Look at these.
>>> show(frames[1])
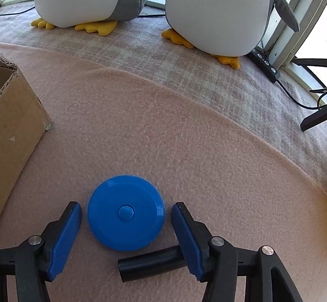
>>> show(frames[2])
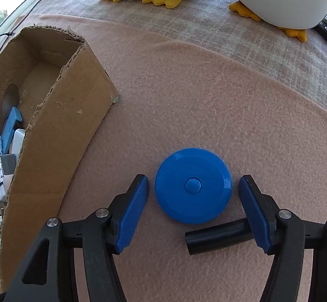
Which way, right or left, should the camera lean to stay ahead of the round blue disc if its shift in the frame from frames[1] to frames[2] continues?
right
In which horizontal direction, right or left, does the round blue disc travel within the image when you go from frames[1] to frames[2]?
right
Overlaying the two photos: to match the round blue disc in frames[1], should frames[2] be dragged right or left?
left
